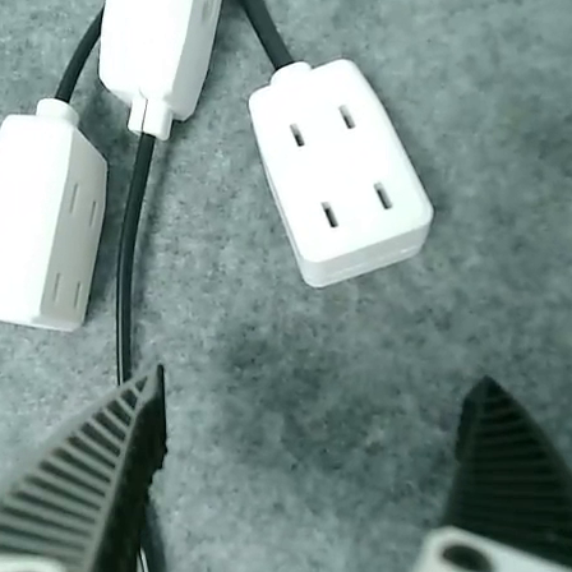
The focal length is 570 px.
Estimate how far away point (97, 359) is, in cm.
15.5
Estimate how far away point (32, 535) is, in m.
0.08
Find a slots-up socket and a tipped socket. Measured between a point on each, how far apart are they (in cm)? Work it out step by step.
Slots-up socket: pixel (337, 169), depth ≈ 12.8 cm
Tipped socket: pixel (30, 221), depth ≈ 13.2 cm
Gap in the image plane ≈ 7.1 cm
Depth gap = 13.2 − 12.8 = 0.4 cm
Straight-line distance = √(gap in the image plane² + depth gap²) = √(7.1² + 0.4²) = 7.1 cm
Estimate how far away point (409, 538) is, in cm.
14.0
